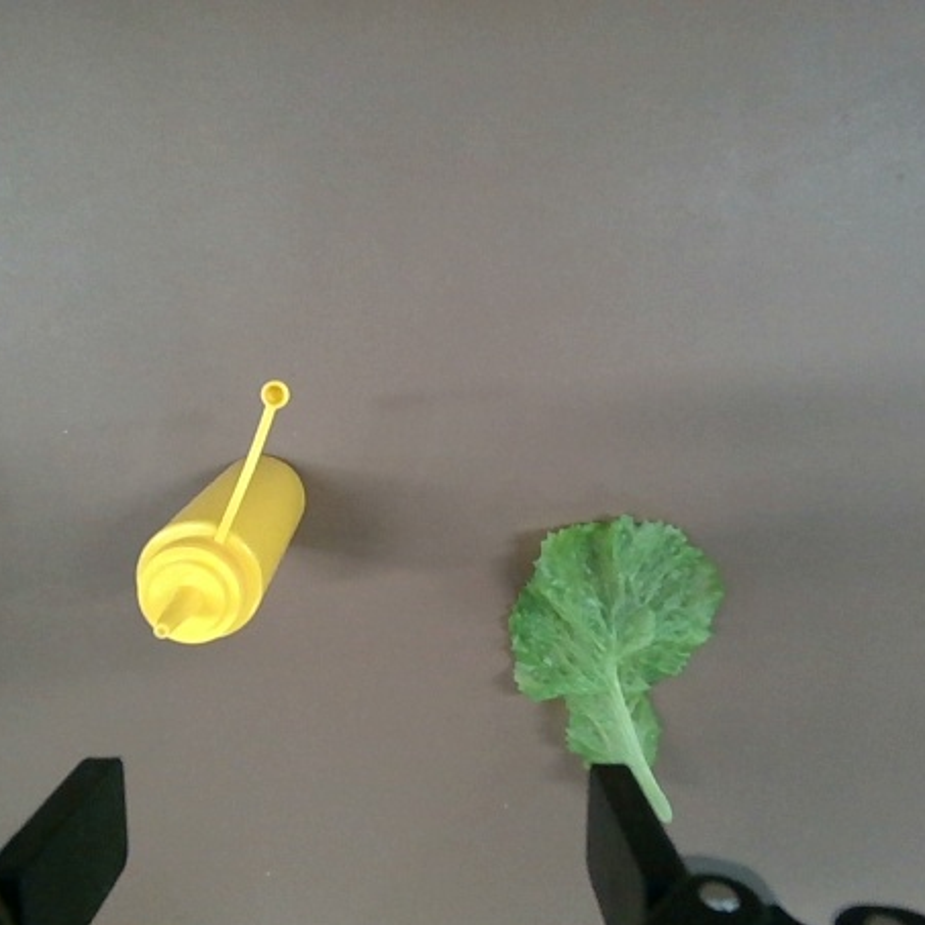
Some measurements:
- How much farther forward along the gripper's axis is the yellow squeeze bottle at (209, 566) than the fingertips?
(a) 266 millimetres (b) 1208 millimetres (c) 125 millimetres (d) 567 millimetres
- (c)
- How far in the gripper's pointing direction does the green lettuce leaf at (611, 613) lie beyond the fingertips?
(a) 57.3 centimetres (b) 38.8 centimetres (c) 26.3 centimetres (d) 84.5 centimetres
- (c)
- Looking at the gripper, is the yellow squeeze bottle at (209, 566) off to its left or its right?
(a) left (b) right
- (a)
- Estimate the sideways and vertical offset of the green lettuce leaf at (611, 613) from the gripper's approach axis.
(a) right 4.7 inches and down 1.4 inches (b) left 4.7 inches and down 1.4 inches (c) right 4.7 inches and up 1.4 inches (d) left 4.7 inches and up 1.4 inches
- (a)
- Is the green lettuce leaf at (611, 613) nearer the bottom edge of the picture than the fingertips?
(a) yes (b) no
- (b)
